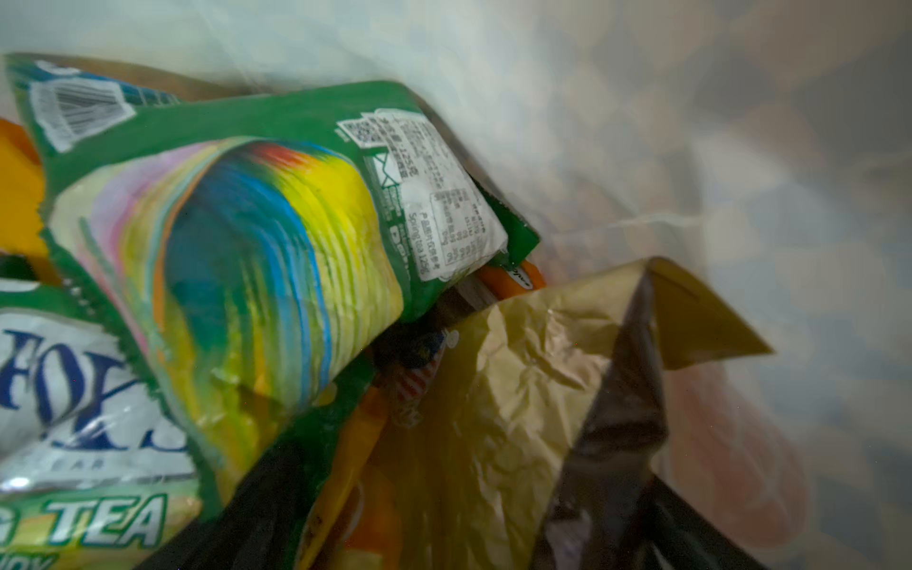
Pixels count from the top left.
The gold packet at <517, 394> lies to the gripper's right.
